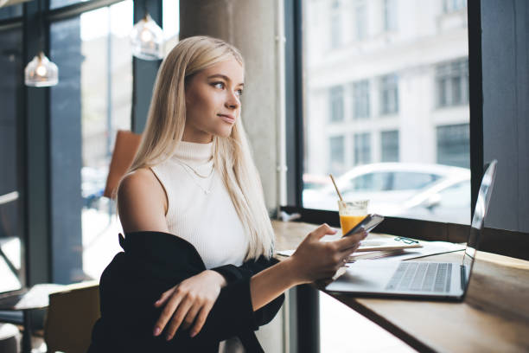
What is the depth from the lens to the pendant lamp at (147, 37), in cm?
245.9
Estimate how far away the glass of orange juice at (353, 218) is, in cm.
139.8
